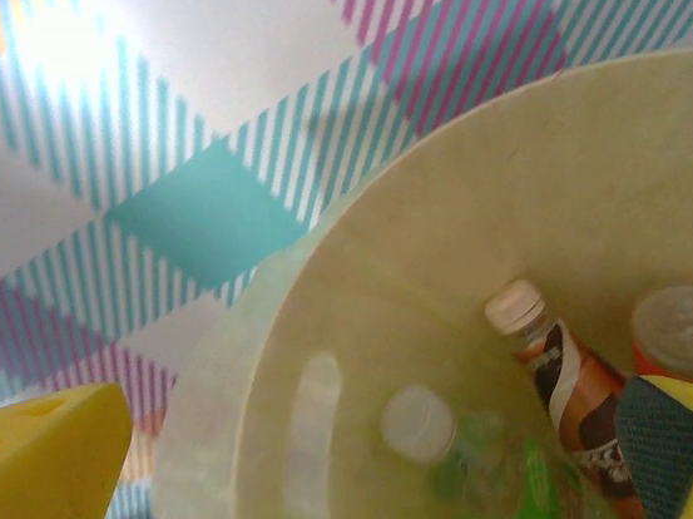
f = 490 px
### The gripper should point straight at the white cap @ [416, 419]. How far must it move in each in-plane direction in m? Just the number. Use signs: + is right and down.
[0.023, 0.117]

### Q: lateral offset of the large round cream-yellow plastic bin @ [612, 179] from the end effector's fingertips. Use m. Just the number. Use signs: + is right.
0.112

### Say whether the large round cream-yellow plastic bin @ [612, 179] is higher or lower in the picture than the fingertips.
higher

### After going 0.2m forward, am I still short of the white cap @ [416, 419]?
no

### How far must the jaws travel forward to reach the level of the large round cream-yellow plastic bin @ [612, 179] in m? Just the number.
0.144

